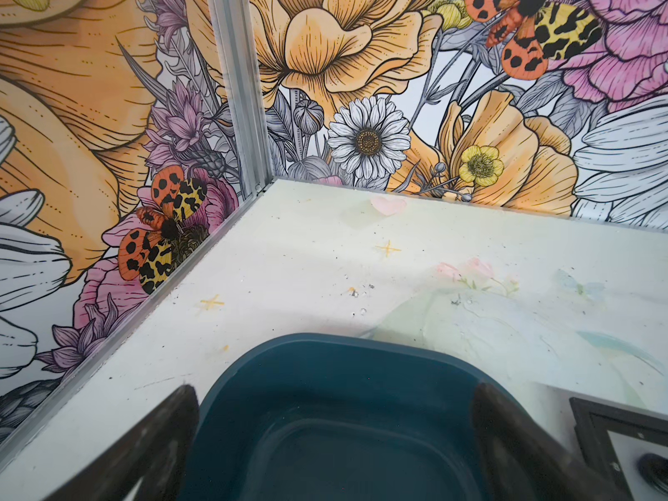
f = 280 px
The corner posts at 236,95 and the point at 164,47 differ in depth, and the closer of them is the point at 164,47.
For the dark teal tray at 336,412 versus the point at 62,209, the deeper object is the point at 62,209.
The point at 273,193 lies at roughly 43.6 cm from the camera.
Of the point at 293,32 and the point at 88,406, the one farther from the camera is the point at 293,32.
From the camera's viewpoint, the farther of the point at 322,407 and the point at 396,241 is the point at 396,241.
